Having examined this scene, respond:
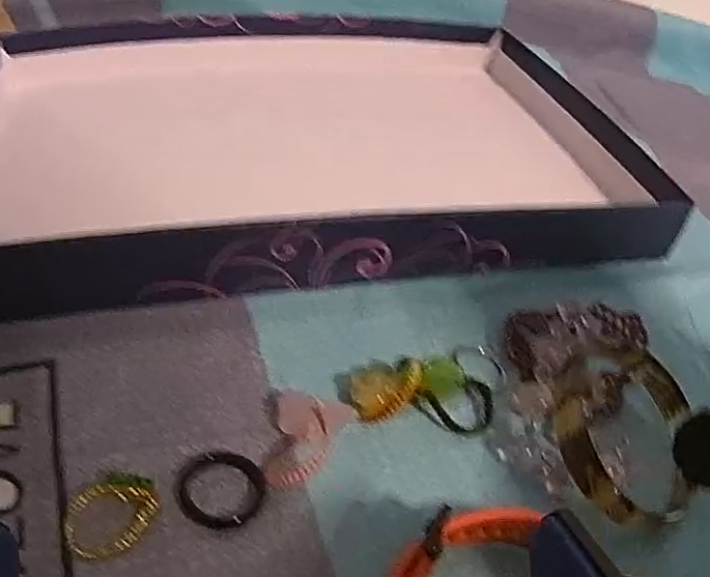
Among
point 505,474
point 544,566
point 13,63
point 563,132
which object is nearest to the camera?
point 544,566

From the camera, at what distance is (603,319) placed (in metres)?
0.219

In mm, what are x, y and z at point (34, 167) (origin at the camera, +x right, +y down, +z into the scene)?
(-133, -54, 241)

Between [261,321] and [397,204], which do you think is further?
[397,204]

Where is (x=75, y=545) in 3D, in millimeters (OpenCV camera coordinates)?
(-67, 62, 135)

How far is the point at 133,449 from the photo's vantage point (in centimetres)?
15.9

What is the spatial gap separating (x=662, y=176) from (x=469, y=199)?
94 millimetres

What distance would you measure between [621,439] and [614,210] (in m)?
0.091

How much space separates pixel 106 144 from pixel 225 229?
0.113 m

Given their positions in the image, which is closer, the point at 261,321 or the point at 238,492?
the point at 238,492

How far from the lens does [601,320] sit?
0.218 metres

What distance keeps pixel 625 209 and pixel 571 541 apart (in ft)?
0.567

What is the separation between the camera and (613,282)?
0.819 feet

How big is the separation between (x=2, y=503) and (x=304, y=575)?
0.080m

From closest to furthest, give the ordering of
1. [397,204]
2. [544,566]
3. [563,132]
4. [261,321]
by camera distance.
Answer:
[544,566]
[261,321]
[397,204]
[563,132]

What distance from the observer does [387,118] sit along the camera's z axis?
1.026 ft

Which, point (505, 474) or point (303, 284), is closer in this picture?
point (505, 474)

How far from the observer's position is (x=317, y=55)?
343mm

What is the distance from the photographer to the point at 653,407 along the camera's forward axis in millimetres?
203

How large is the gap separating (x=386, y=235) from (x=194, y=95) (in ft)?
0.499

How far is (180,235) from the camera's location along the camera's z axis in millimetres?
181

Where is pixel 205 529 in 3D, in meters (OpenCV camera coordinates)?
(-0.036, 0.060, 0.147)

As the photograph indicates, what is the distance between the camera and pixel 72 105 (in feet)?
0.926
